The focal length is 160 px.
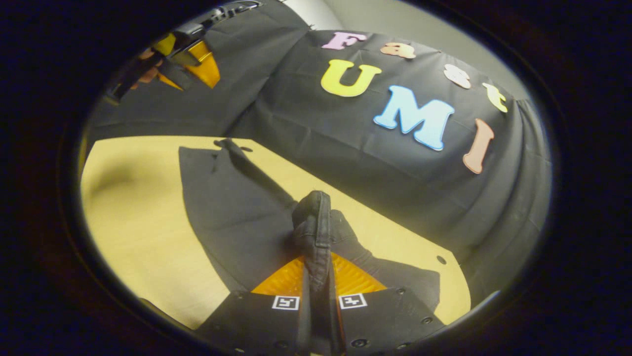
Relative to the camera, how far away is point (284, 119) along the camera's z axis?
867 millimetres

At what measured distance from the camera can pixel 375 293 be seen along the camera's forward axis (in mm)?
65

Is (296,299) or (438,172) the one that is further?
(438,172)

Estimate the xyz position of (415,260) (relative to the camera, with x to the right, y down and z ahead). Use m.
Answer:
(0.251, 0.227, 0.297)

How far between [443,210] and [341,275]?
74.6 cm

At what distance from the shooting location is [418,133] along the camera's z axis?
0.578 meters

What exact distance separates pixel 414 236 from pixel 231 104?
4.394ft

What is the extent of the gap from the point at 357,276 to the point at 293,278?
0.047 meters

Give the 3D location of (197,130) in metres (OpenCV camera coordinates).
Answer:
(-0.789, -0.385, 0.766)

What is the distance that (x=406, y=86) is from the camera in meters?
0.577

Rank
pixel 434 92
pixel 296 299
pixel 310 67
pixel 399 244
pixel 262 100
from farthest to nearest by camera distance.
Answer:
pixel 262 100, pixel 310 67, pixel 434 92, pixel 399 244, pixel 296 299

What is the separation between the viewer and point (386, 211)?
0.667 meters

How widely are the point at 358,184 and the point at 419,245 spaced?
0.412m

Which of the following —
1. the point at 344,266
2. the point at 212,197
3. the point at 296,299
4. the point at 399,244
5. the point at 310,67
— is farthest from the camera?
the point at 310,67

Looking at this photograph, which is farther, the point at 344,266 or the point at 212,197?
the point at 212,197

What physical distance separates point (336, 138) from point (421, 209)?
56.1cm

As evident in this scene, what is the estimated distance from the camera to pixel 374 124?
665 millimetres

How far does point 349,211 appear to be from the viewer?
44.1 cm

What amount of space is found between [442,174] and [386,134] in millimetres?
341

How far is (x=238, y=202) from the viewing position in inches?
9.16

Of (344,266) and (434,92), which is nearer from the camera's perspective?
(344,266)

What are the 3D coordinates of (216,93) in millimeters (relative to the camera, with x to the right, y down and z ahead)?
(-684, -683, 747)

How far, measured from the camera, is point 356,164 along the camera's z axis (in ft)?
2.333
